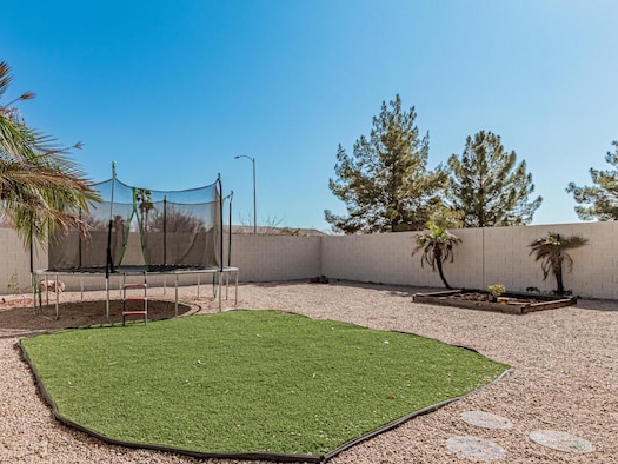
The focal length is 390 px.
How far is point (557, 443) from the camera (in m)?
2.18
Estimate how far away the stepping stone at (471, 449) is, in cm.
210.5
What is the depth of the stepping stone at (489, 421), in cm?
245.7
